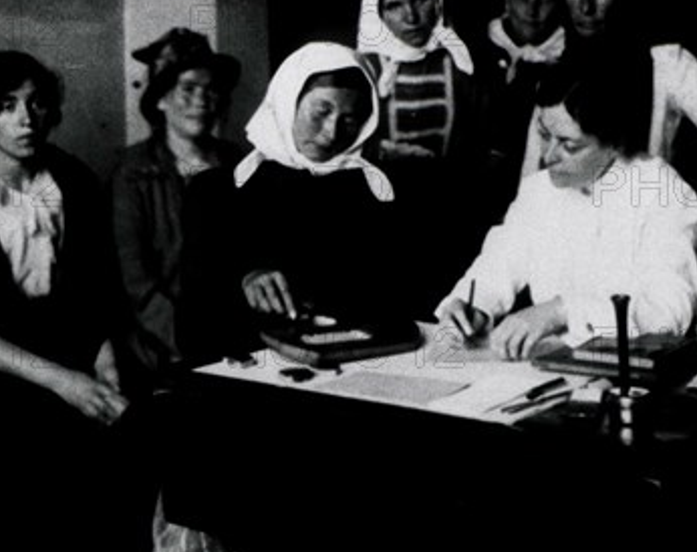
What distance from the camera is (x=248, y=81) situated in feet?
15.7

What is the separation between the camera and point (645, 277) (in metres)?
2.86

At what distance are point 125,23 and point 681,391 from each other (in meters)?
3.35

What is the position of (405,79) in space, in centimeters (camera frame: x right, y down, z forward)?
(20, -69, 392)

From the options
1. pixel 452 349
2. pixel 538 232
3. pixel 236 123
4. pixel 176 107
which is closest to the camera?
pixel 452 349

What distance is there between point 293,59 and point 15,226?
1092mm

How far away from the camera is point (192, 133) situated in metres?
3.99

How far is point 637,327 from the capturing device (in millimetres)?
2720

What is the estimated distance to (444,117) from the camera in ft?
13.0

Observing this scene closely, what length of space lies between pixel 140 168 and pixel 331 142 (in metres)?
0.97

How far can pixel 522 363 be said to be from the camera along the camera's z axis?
240 cm

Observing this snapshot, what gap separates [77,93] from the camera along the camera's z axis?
15.3ft

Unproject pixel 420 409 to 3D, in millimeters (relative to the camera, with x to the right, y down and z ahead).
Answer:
(131, 245, 2028)

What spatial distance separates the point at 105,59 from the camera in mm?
4724

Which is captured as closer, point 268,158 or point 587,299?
point 587,299

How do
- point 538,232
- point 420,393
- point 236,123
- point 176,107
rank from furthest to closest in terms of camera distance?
point 236,123, point 176,107, point 538,232, point 420,393

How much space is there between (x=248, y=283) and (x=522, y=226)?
2.66 ft

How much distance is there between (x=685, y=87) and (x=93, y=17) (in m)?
2.39

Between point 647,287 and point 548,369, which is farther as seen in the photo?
point 647,287

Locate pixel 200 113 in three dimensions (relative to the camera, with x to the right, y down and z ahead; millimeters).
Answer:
(-523, -573, 3990)

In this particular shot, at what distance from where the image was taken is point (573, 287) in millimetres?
3075

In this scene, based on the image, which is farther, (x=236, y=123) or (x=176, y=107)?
(x=236, y=123)

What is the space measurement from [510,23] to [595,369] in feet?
7.68
